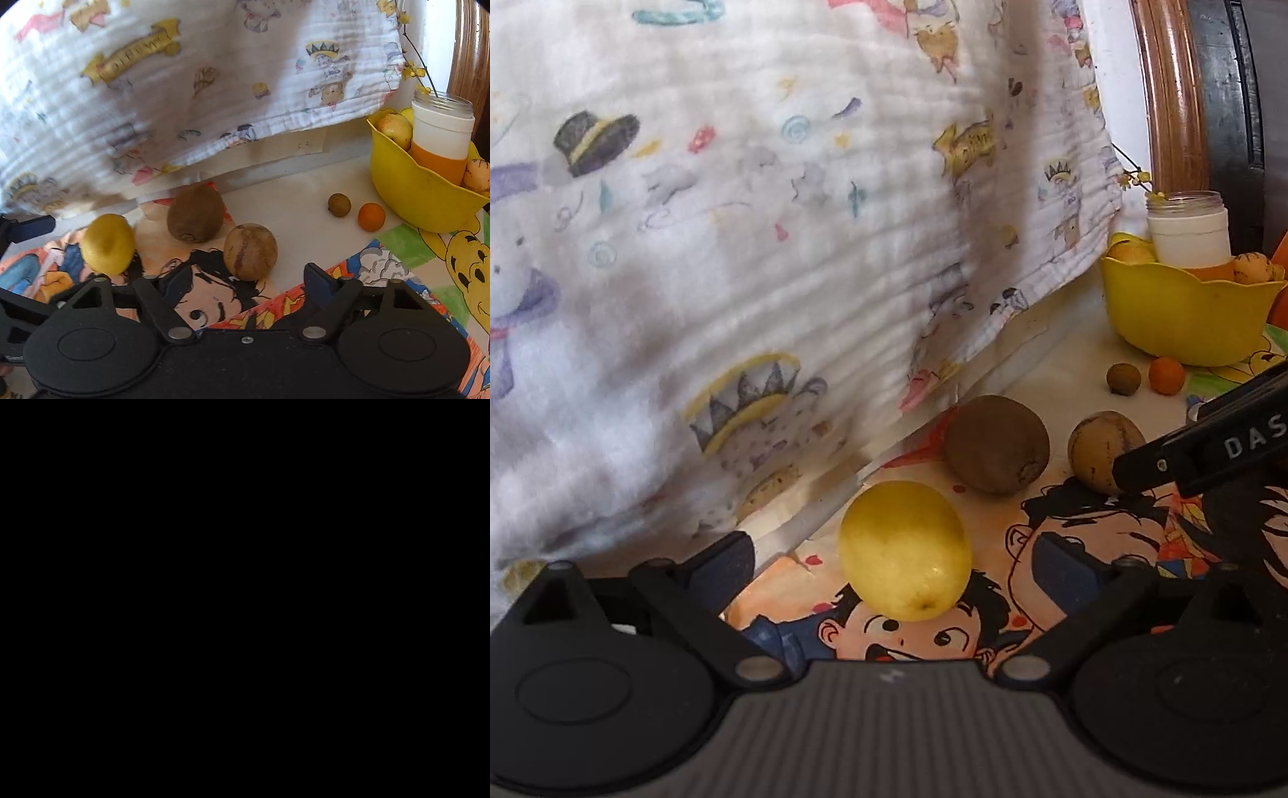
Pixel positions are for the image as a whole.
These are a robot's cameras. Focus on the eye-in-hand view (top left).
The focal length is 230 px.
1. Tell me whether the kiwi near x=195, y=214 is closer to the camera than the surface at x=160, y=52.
no
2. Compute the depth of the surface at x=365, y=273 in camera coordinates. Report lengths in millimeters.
200
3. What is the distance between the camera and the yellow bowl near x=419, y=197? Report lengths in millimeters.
192
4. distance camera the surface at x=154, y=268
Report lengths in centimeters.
21.2
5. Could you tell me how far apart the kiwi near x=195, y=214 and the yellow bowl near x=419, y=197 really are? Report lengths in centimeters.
23.2
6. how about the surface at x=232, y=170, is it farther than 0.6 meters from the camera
no
